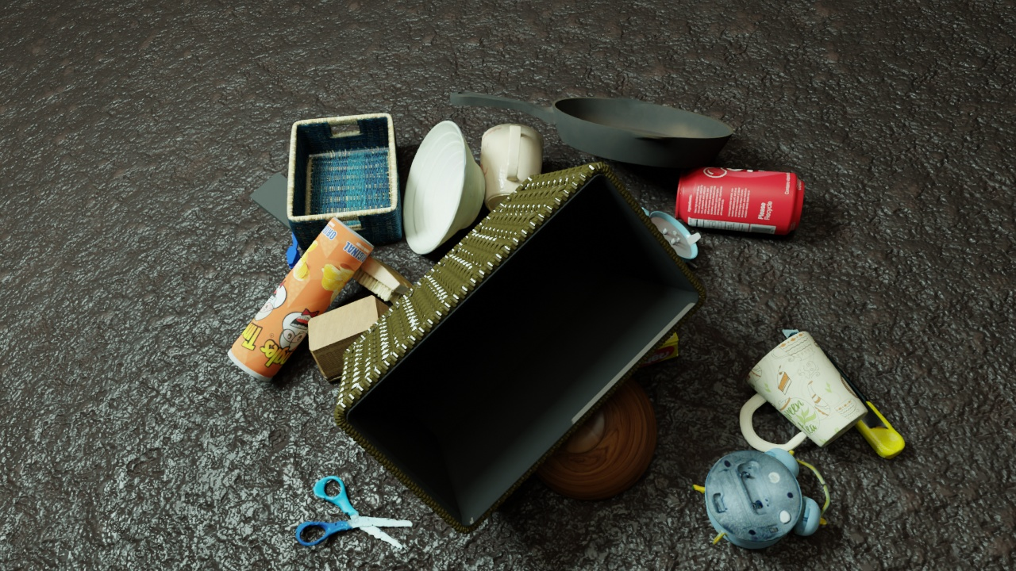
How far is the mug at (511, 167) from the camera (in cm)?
96.2
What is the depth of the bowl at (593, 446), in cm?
75.5
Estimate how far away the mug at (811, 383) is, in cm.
75.2
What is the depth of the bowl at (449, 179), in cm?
96.1
